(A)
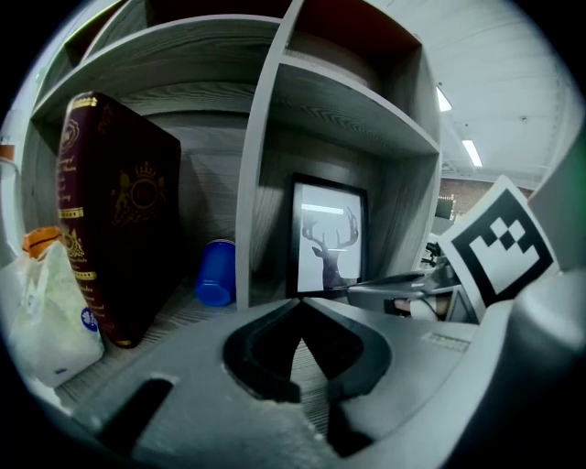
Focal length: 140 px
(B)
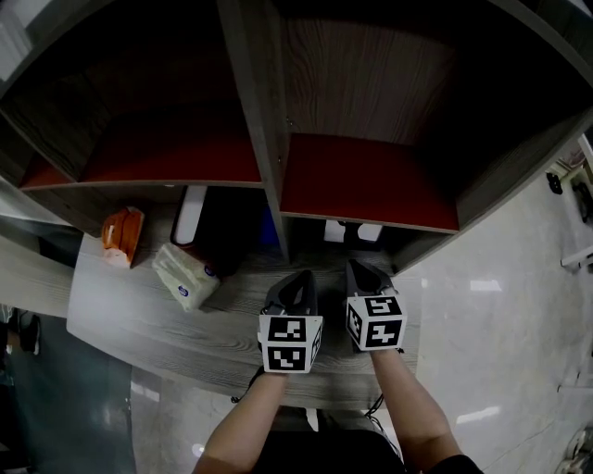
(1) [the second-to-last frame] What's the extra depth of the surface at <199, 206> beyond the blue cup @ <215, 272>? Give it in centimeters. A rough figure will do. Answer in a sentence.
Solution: The camera's distance to the surface at <199, 206> is greater than its distance to the blue cup @ <215, 272> by 4cm.
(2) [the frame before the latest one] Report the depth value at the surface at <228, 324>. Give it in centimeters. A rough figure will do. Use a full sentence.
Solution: The camera's distance to the surface at <228, 324> comes out to 6cm.
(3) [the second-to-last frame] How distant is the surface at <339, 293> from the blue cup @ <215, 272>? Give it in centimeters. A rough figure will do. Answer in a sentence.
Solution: The estimated distance from the surface at <339, 293> to the blue cup @ <215, 272> is 19cm.
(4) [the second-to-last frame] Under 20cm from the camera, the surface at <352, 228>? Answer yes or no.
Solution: no
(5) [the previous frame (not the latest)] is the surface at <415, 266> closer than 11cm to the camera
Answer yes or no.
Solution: no
